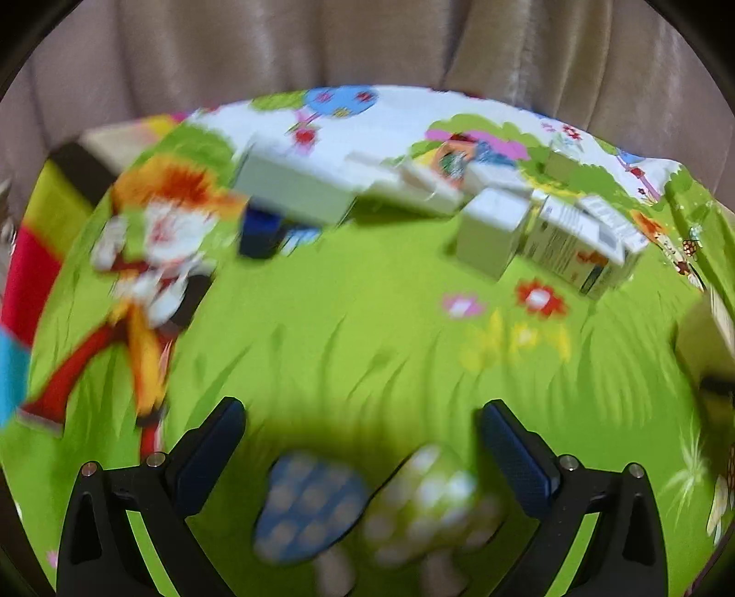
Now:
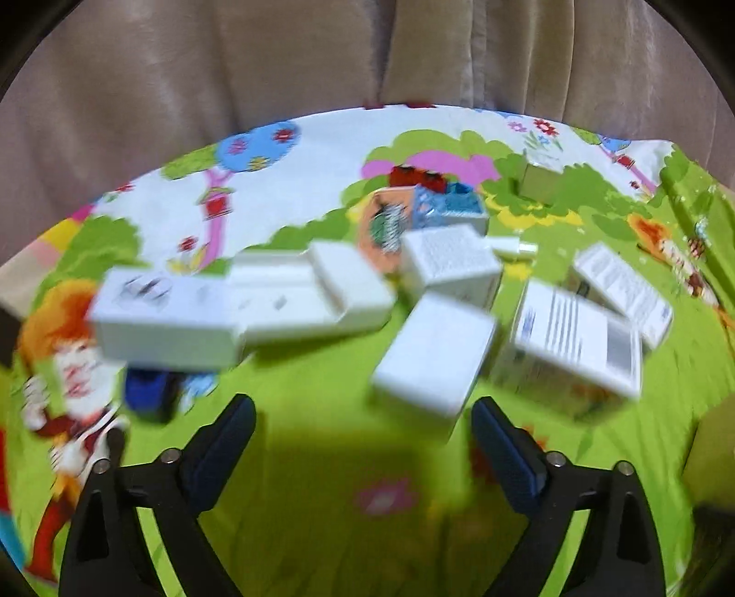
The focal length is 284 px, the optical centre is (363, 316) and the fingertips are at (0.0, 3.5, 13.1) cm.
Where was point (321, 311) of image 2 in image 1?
[416, 191]
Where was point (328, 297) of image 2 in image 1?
[418, 187]
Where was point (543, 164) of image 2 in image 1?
[564, 153]
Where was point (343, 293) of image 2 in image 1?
[431, 183]
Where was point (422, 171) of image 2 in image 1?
[474, 140]
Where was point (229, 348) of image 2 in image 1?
[343, 206]
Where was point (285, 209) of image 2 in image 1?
[364, 147]
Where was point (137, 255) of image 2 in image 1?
[230, 157]
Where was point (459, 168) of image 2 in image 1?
[499, 146]
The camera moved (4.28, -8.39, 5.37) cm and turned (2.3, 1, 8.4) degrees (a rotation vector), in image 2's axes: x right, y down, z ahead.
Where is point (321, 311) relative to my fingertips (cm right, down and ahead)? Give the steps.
Match in image 1: (416, 191)
Lens distortion: too large to triangulate
Estimated depth ~ 13.8 cm
Right of the camera = (x - centre x) * depth / focal length = (321 - 363) * 13.8 / 284 = -2.0 cm
Down from the camera = (y - centre y) * depth / focal length = (311 - 316) * 13.8 / 284 = -0.2 cm
Offset = (right, down, depth) - fingertips = (-2.0, -0.2, 13.8) - (0.0, 3.5, 13.1) = (-2.0, -3.7, 0.7) cm
Would the fingertips close on that exact spot? no
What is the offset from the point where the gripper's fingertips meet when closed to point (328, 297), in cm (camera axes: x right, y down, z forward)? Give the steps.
Match in image 1: (418, 187)
Lens distortion: too large to triangulate
Estimated depth ~ 14.4 cm
Right of the camera = (x - centre x) * depth / focal length = (328 - 363) * 14.4 / 284 = -1.8 cm
Down from the camera = (y - centre y) * depth / focal length = (297 - 316) * 14.4 / 284 = -1.0 cm
Offset = (right, down, depth) - fingertips = (-1.8, -1.0, 14.4) - (0.0, 3.5, 13.1) = (-1.8, -4.5, 1.3) cm
Would the fingertips close on that exact spot? no
